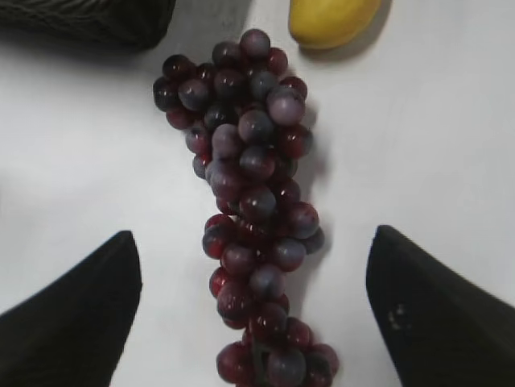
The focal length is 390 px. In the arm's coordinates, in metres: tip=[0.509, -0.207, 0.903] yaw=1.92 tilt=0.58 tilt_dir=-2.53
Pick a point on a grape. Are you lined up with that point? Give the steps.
Grape: pixel (249, 202)
Going straight down, the gripper lands at: (281, 248)
Error right in the image ≈ -0.014 m
Error up in the image ≈ 0.023 m
Image right, in the arm's axes = (cos(yaw), sin(yaw)) = (cos(1.92), sin(1.92)) = (-0.342, 0.940)
Image up, in the arm's axes = (-sin(yaw), cos(yaw)) = (-0.940, -0.342)
Move = error right * image right + error up * image up = -0.014 * (-0.342, 0.940) + 0.023 * (-0.940, -0.342) = (-0.017, -0.021) m
Goal = tip + move = (0.509, -0.207) + (-0.017, -0.021) = (0.492, -0.228) m
Distance to move = sqrt((-0.017)^2 + (-0.021)^2) = 0.027 m
Lined up (within 0.02 m)? 0.027 >= 0.02, so no
